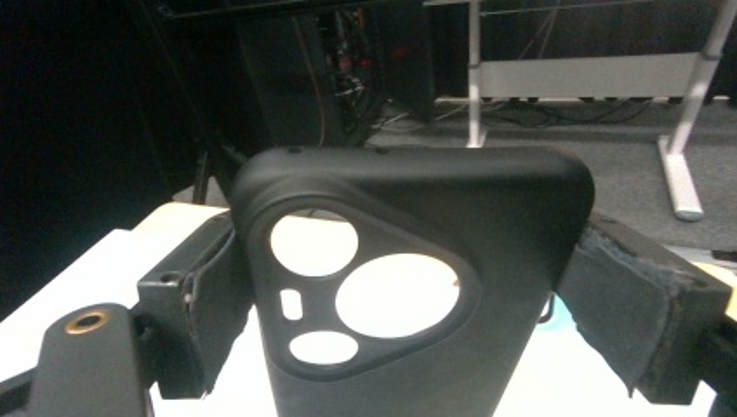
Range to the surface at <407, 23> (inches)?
About 60.6 inches.
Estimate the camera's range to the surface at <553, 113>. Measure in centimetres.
About 185.7 centimetres.
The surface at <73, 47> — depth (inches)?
About 42.4 inches.
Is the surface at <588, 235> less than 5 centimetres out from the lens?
No.
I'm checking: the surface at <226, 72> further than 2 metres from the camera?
No.
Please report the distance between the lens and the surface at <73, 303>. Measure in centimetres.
About 47.5 centimetres.
